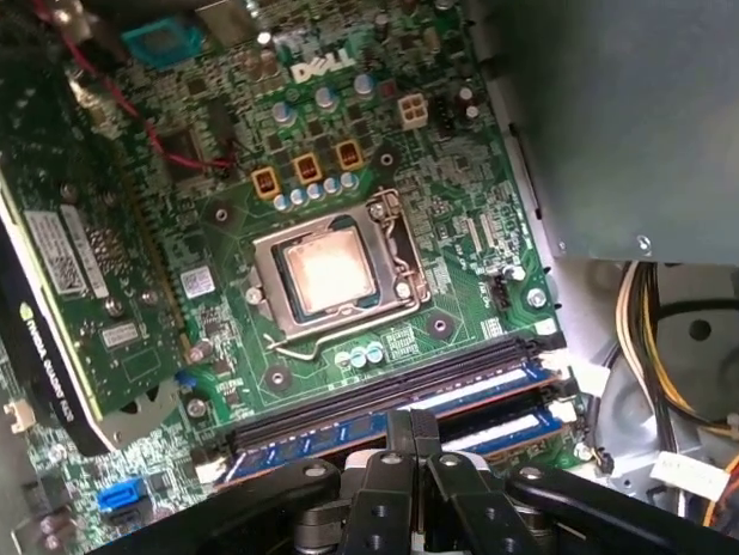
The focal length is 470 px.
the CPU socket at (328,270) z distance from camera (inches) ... 8.0
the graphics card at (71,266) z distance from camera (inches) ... 5.8
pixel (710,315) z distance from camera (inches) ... 8.5
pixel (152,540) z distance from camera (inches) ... 3.1
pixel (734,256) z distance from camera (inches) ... 4.1
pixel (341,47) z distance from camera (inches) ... 7.9
